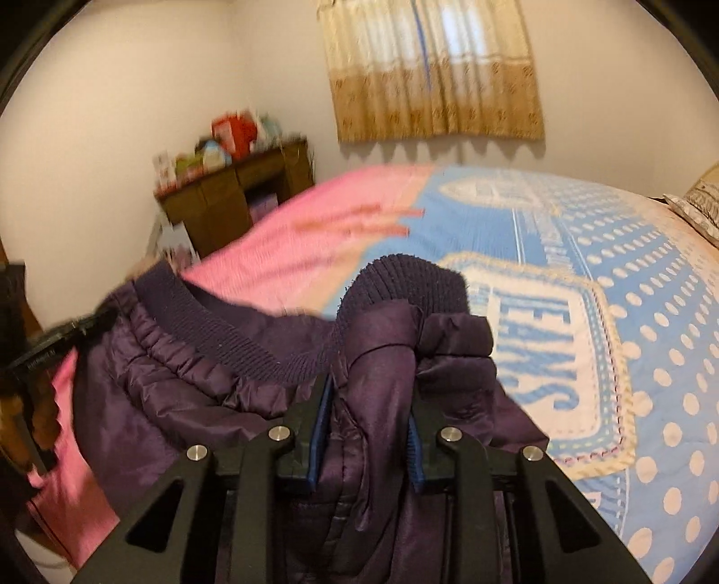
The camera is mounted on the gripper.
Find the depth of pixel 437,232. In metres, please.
about 0.47 meters
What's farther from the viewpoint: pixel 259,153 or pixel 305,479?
pixel 259,153
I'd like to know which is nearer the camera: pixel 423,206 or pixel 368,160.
pixel 423,206
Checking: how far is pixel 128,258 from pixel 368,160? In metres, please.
about 1.76 meters
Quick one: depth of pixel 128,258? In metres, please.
about 1.21 meters
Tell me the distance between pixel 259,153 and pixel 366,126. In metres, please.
about 0.73 meters
